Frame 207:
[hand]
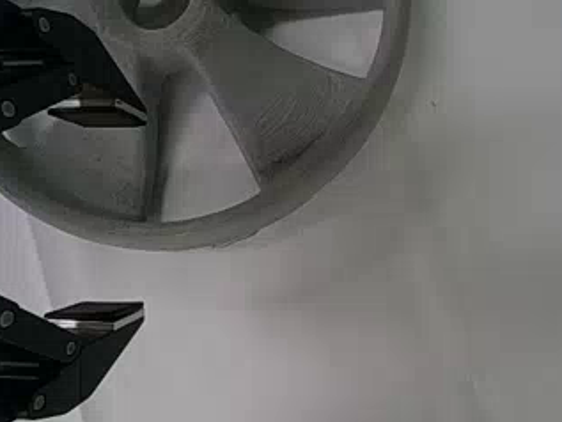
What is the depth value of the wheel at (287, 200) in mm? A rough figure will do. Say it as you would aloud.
Two hundred nine millimetres.
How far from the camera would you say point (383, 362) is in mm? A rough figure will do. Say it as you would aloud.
Two hundred twenty-nine millimetres.
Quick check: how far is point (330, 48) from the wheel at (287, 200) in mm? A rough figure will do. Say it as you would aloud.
One hundred twelve millimetres.
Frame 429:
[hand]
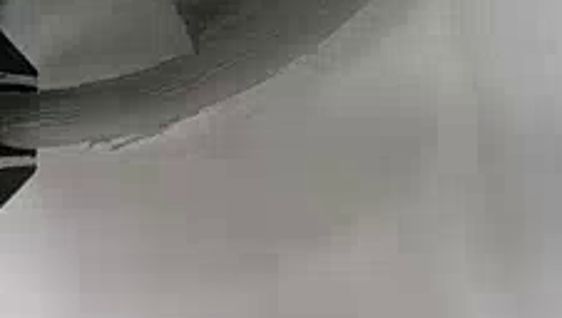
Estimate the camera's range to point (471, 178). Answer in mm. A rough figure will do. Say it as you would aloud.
One hundred eighty-six millimetres.
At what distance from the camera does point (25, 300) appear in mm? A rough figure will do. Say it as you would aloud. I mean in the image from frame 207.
Two hundred seventy-nine millimetres.
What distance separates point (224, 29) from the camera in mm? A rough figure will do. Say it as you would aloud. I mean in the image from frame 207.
Two hundred thirty-four millimetres.
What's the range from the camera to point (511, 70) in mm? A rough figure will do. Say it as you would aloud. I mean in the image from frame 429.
One hundred eighty-three millimetres.
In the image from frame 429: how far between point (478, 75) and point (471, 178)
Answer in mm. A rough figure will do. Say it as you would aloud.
Thirty-four millimetres.
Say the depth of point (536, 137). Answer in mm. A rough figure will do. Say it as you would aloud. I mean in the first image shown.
Two hundred twenty-three millimetres.
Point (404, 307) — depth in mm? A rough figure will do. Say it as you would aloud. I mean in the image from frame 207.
Two hundred twenty-nine millimetres.
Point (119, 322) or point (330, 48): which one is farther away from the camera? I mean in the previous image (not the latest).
Point (330, 48).
